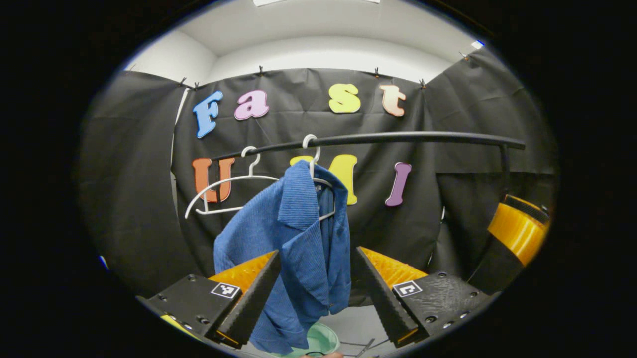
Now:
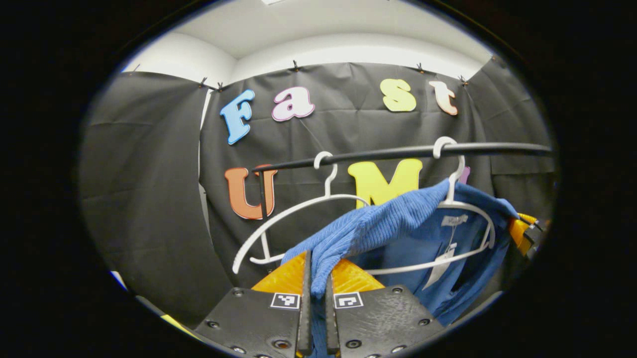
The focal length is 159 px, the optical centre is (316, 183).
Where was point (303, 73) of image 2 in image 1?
[265, 78]
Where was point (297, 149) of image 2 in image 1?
[249, 144]
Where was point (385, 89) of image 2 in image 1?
[333, 93]
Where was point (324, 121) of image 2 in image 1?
[275, 121]
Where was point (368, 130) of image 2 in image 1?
[309, 129]
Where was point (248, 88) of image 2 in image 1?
[218, 89]
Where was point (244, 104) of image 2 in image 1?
[213, 104]
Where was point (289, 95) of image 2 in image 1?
[250, 98]
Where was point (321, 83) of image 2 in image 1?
[278, 87]
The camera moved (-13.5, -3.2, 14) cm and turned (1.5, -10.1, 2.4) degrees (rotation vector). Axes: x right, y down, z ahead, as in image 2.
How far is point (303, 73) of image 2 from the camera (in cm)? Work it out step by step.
Match in image 1: (265, 78)
Lens distortion: too large to triangulate
Estimated depth ≈ 65.6 cm
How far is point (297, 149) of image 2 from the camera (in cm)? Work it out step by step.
Match in image 1: (249, 144)
Lens distortion: too large to triangulate
Estimated depth ≈ 67.6 cm
